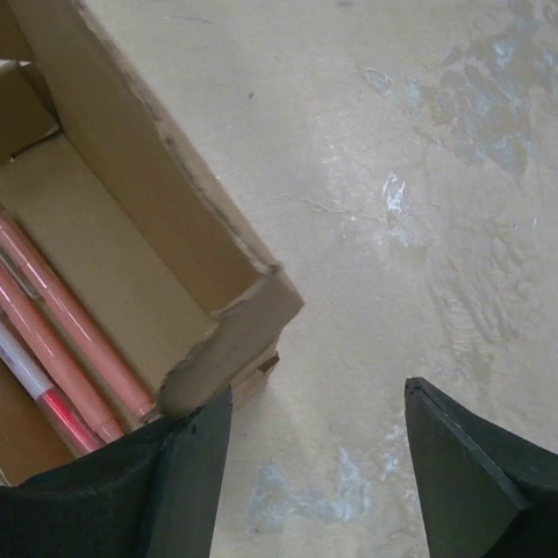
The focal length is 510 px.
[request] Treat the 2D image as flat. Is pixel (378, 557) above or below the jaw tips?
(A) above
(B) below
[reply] B
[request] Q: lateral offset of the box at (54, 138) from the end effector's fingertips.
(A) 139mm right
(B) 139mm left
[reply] B
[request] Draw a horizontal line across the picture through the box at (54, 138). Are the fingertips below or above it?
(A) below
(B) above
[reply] A
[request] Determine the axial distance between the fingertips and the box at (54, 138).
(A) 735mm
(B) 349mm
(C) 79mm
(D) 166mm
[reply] D
